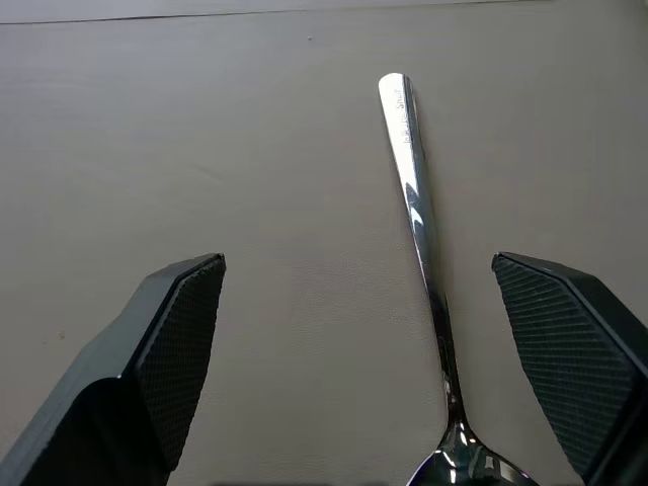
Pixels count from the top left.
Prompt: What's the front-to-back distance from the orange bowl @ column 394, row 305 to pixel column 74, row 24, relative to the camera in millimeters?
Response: not in view

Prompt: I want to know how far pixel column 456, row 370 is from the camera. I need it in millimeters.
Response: 117 millimetres

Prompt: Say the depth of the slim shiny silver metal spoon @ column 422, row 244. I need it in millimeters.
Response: 140 millimetres

